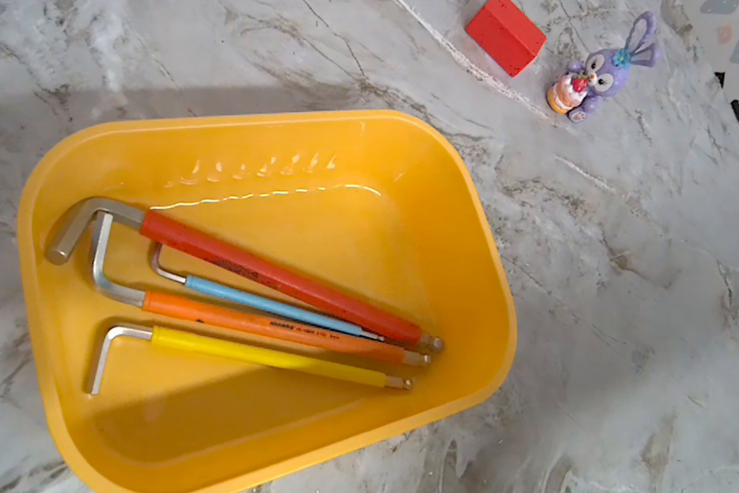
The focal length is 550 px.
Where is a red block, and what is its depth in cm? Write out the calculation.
Pixel: (505, 33)
Edges: (481, 9), (533, 60)
Apparent span = √((533 - 481)² + (60 - 9)²) = 73 px
Real span ≈ 5.7 cm
Depth = focal length · real span / apparent span = 550 · 5.7 / 73 = 42.9 cm
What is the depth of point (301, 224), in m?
0.343
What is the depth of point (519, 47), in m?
0.444
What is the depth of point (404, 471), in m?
0.327
